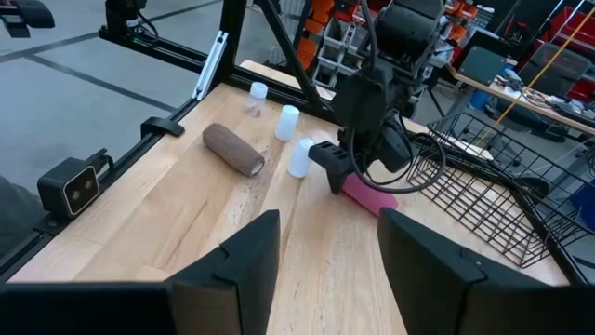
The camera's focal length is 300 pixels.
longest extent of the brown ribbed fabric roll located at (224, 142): 105 millimeters.
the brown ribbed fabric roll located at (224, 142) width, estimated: 40 millimeters.
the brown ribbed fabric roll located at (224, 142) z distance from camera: 458 millimeters.
